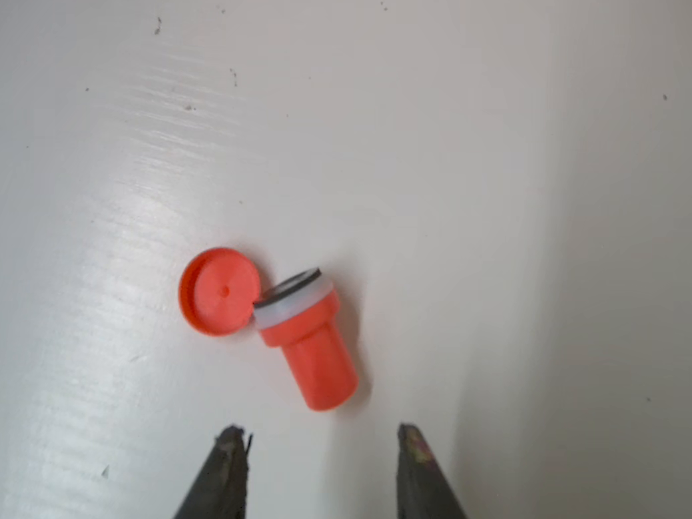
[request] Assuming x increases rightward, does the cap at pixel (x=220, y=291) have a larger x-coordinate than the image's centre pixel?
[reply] No.
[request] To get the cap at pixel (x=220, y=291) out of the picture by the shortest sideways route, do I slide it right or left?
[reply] Left.
